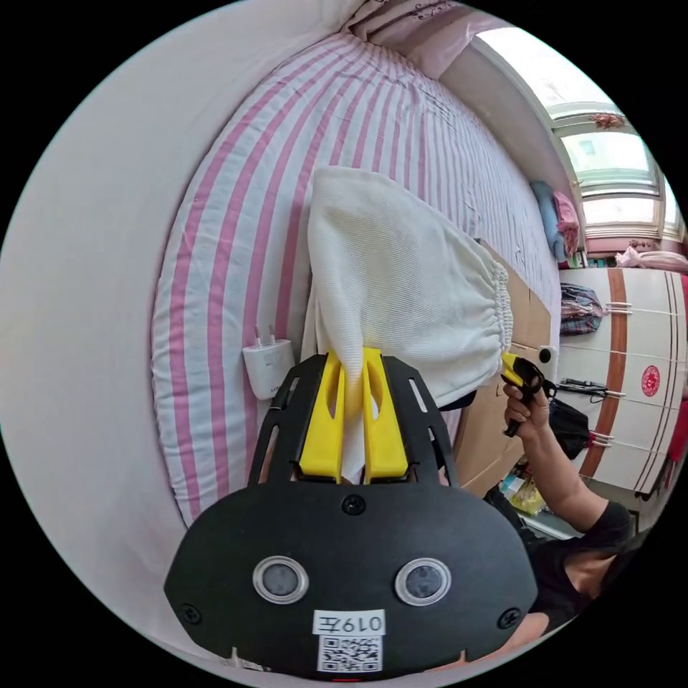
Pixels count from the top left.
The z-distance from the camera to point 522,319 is 26 inches.
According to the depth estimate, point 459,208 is 17 inches from the camera.
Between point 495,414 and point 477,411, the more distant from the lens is point 495,414.
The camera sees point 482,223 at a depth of 20 inches.
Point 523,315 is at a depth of 26 inches.
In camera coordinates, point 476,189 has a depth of 20 inches.
